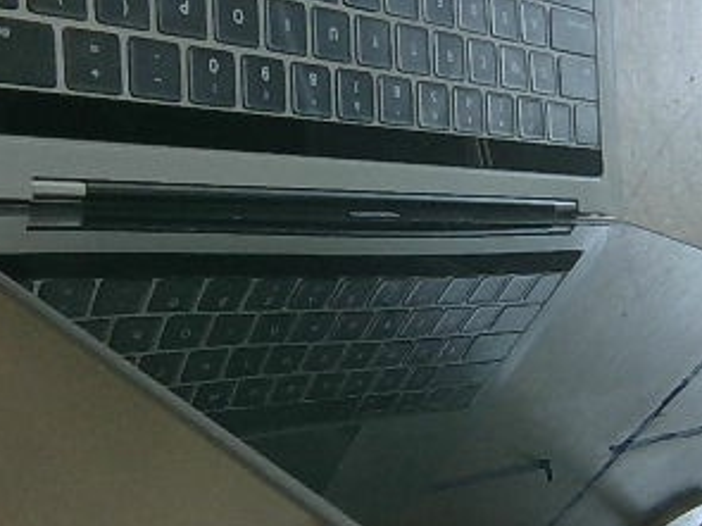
The depth of the surface at (698, 460) is 0.19 metres.
The depth of the surface at (232, 274) is 0.26 metres.
The depth of the surface at (224, 377) is 0.20 metres.
The depth of the surface at (434, 48) is 0.38 metres.
